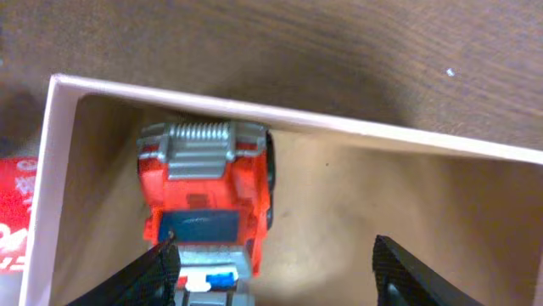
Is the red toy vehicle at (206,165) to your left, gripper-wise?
yes
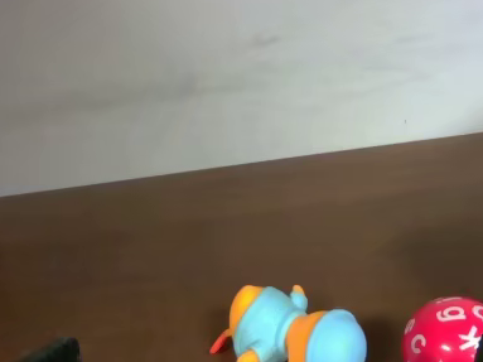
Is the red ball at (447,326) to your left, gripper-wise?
no
